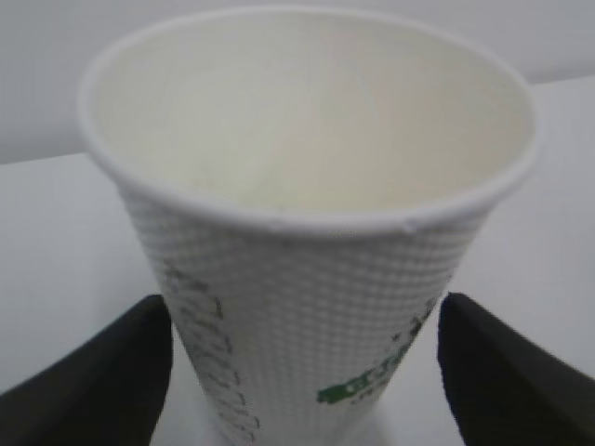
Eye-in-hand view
What's the camera's distance to pixel x=88, y=27? I need it in cm. Leave out the unit. 25.3
How far away from the viewer does pixel x=27, y=87 sit? I need it in cm. Leave out the unit. 26.0
Pixel x=474, y=19 is it farther from camera than pixel x=482, y=304? Yes.
Need to know the nearer one: pixel x=517, y=262 or pixel x=566, y=405. pixel x=566, y=405
